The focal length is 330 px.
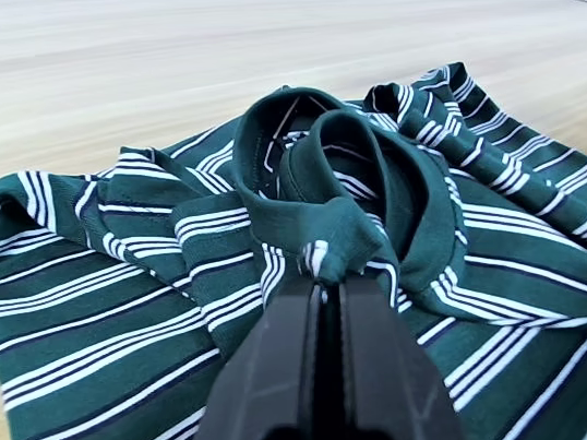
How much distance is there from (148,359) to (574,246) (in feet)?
0.62

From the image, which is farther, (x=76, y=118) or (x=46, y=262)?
(x=76, y=118)

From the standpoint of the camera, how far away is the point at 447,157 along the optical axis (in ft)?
0.64

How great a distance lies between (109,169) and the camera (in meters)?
0.19

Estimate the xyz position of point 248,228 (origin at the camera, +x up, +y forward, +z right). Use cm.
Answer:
(-0.4, 13.3, -1.8)

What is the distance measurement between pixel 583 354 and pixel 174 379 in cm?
15.3

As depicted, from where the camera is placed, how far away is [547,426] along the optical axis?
0.10 m

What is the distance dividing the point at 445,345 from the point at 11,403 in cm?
14.0

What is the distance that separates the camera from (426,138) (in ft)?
0.67

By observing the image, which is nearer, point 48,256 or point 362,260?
point 362,260

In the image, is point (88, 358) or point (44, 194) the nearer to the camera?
point (88, 358)

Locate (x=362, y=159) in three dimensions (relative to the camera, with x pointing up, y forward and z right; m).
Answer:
(0.027, 0.150, 0.032)

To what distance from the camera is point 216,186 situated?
0.507ft

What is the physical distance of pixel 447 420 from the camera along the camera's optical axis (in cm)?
4.9

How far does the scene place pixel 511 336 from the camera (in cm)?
12.3

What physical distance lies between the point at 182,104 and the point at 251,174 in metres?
0.14

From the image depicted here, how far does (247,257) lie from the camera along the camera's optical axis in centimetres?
12.4
